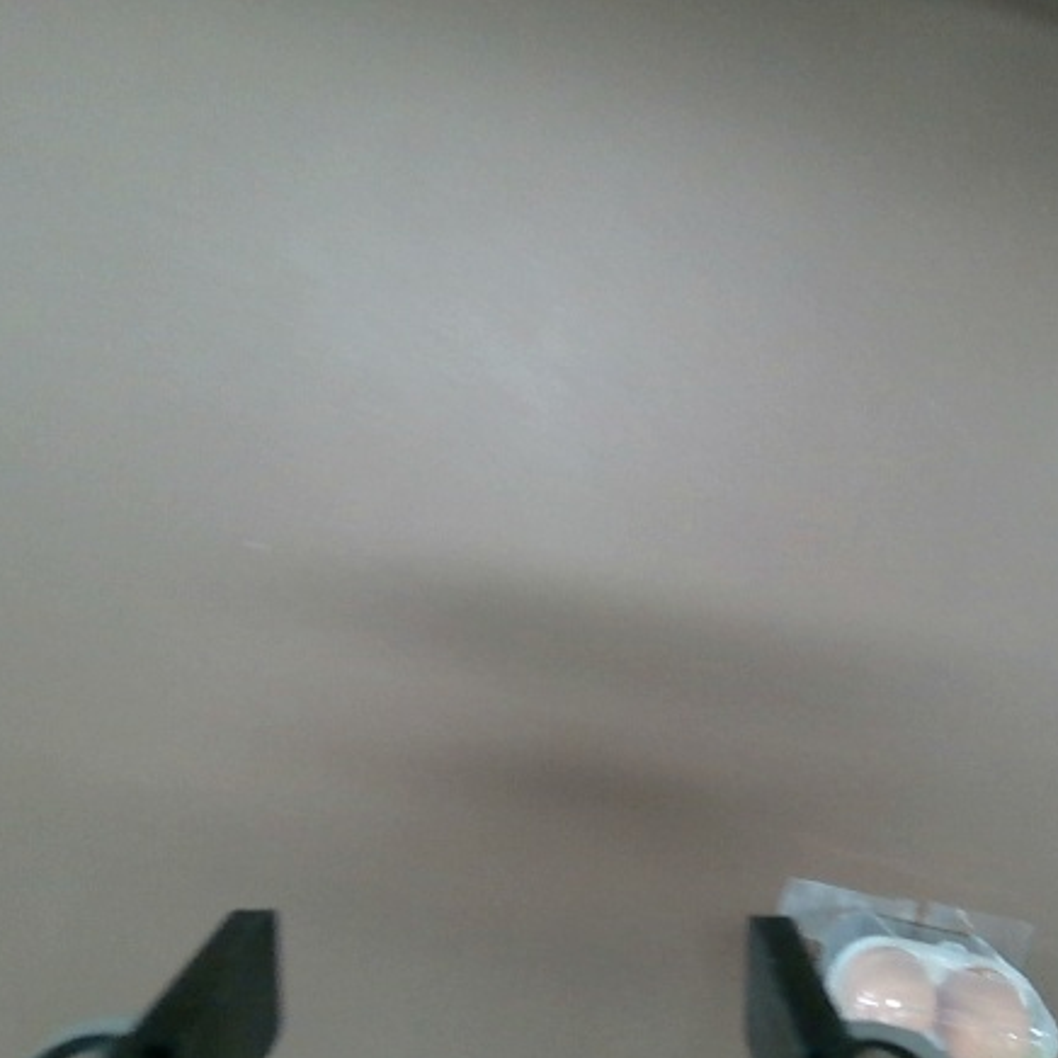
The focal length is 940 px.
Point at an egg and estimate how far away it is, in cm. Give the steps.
Pixel: (882, 986)
Opposite edges: (835, 977), (935, 994)
Size in the image = √((935 - 835)² + (994 - 977)²) = 101 px
True size ≈ 4.8 cm
Distance from the camera = focal length × true size / size in the image = 940 × 4.8 / 101 = 44.7 cm
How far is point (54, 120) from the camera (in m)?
0.414
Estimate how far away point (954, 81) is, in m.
0.422
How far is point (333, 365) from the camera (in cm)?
43.3
